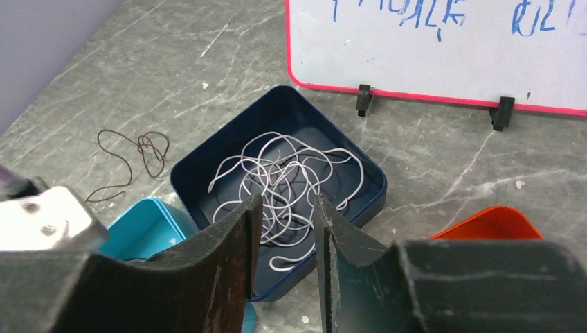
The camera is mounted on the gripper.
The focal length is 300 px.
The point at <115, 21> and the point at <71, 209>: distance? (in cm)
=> 58.3 cm
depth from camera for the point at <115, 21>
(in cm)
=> 60.2 cm
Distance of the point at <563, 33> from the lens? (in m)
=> 0.277 m
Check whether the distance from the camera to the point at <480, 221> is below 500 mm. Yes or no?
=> Yes
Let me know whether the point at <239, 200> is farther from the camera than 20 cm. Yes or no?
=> Yes
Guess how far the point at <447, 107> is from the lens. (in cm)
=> 37.0 cm
